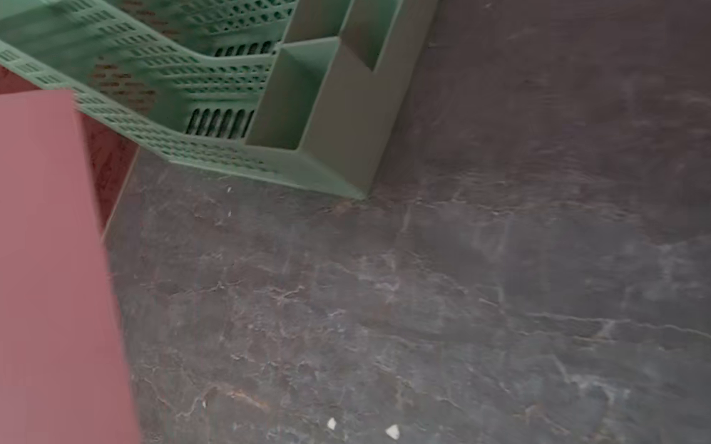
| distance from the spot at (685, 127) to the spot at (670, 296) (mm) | 85 |
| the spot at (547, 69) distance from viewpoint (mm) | 364 |
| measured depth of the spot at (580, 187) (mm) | 329 |
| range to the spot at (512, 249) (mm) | 336 |
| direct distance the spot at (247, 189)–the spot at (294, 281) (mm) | 124 |
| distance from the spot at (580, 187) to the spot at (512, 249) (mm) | 48 |
